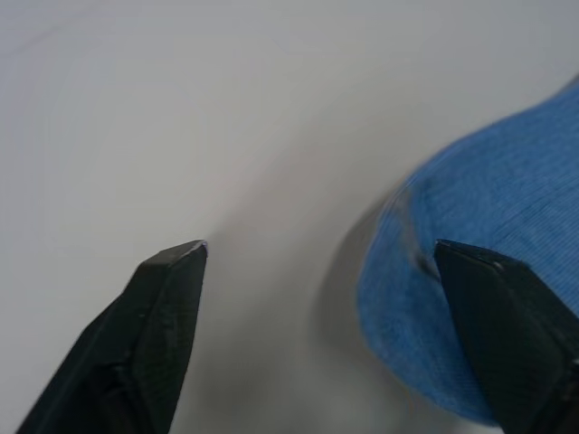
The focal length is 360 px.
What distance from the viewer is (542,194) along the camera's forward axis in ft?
0.393

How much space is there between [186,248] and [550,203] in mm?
118

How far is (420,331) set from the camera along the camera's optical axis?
0.093 meters

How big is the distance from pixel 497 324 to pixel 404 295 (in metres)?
0.029

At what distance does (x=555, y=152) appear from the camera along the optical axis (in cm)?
12.5

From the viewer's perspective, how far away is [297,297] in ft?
0.350

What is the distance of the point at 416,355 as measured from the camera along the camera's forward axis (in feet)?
0.297

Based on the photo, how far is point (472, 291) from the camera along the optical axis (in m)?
0.081

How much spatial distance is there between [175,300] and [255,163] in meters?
0.064

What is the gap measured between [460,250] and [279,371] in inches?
2.26

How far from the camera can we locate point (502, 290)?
7.0 centimetres

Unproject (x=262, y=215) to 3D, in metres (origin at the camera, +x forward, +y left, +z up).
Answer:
(0.117, 0.008, 0.000)

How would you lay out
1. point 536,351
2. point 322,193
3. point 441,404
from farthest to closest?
point 322,193 > point 441,404 > point 536,351

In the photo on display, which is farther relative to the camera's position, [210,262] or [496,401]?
[210,262]

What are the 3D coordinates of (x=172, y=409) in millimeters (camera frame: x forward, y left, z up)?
(71, 23, -39)

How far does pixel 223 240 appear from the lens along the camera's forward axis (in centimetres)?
11.2

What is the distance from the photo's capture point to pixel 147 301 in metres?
0.066

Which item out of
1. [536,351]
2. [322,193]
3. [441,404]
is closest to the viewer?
[536,351]

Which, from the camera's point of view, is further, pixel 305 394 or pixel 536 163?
pixel 536 163

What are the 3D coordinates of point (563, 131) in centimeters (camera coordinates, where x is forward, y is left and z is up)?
(12.8, -10.0, 3.1)

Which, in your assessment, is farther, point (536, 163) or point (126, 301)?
point (536, 163)

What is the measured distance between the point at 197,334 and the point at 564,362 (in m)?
0.082

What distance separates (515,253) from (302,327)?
6.9 cm
